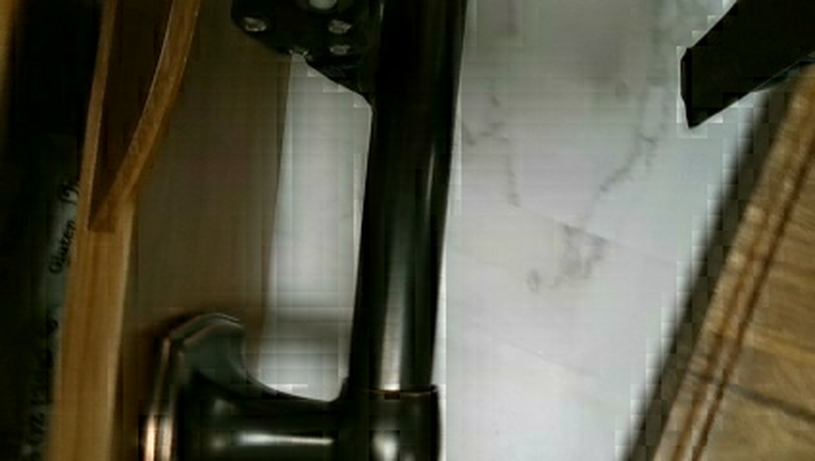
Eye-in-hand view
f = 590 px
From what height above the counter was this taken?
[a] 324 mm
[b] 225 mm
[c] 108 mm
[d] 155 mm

[b] 225 mm

